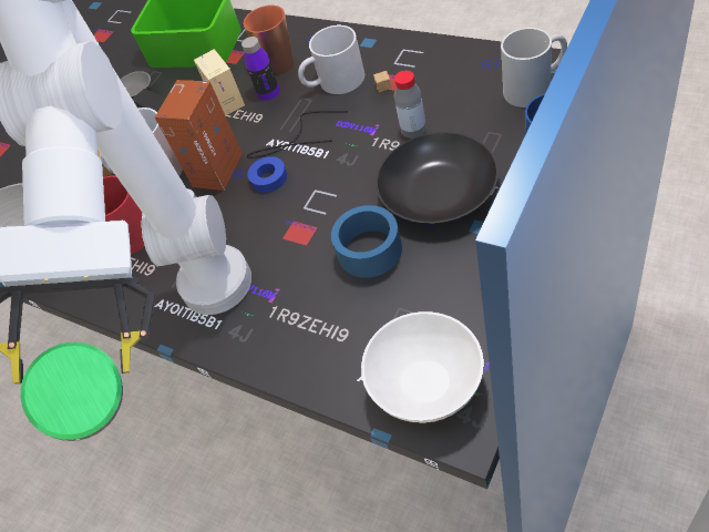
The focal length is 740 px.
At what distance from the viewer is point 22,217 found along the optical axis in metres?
1.30

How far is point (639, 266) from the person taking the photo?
157.0 centimetres

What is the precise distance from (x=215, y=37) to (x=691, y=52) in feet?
5.46

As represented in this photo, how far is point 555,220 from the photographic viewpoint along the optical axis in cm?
60.1

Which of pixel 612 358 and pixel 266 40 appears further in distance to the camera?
pixel 612 358

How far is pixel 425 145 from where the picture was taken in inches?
47.09

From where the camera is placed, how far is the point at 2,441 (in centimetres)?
204.7

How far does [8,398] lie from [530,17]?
83.86 inches

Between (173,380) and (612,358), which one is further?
(173,380)

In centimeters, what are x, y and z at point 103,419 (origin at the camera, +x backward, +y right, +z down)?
(-63.9, -21.9, 13.4)

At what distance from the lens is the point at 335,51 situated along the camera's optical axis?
1.37m

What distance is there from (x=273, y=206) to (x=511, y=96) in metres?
0.43

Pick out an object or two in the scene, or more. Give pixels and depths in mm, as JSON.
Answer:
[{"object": "can", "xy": [71, 391], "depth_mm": 638}, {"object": "mug", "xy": [337, 67], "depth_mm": 1297}, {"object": "bin", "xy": [185, 42], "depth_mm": 1436}, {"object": "cup", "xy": [271, 38], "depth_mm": 1337}]

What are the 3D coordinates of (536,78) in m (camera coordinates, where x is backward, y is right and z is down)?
(-1.186, 0.287, -0.296)

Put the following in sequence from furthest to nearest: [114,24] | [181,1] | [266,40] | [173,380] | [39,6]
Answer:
[173,380] > [114,24] > [181,1] > [266,40] > [39,6]

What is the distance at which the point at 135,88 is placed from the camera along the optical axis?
4.842 ft

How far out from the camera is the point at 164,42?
4.748 feet

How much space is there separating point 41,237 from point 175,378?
1.46 metres
